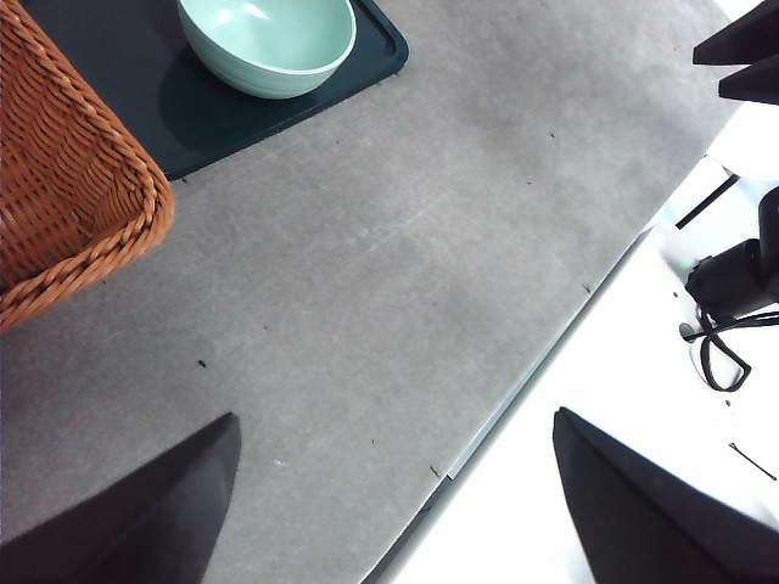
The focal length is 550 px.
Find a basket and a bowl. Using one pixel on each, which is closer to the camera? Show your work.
Basket: at (88, 206), depth ~ 30.6 cm
Bowl: at (274, 49), depth ~ 42.4 cm
Comparison: 30.6 < 42.4
Closer: basket
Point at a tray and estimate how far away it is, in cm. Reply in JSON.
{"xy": [130, 51], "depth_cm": 37.3}
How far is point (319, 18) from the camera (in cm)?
41.3
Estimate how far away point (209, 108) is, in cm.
38.2
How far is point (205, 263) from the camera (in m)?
0.343
